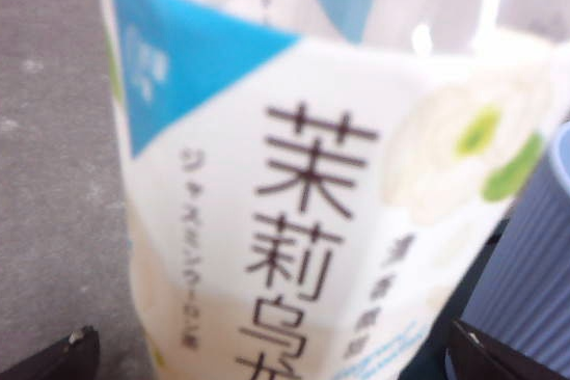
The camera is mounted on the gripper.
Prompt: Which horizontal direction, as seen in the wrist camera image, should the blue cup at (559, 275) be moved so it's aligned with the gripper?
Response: left

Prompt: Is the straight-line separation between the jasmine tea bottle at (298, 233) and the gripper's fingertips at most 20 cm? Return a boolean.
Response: True

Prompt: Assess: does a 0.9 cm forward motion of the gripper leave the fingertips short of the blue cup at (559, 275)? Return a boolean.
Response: True

